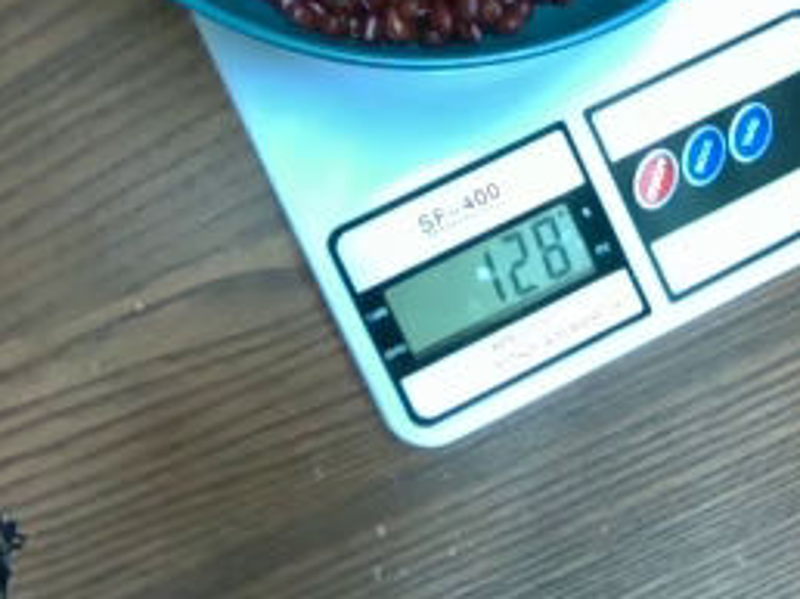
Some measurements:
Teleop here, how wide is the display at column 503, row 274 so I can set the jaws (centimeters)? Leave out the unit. 1.9
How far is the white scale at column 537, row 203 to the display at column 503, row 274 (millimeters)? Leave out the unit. 20
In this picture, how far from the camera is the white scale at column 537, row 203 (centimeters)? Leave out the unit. 26.0
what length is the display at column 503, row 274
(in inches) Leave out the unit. 2.1
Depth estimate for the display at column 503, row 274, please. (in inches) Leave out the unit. 10.2
